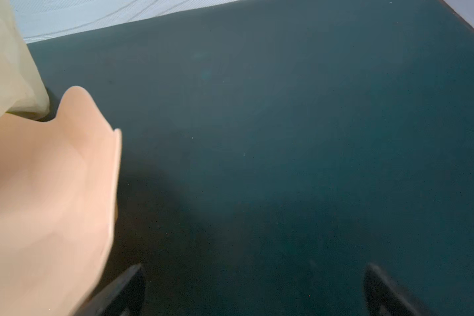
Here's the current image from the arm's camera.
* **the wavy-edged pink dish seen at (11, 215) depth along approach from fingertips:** 8.5 centimetres.
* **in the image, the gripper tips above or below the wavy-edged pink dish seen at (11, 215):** Below.
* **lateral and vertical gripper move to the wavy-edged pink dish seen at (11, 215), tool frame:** 20.2 centimetres left, then 4.2 centimetres down.
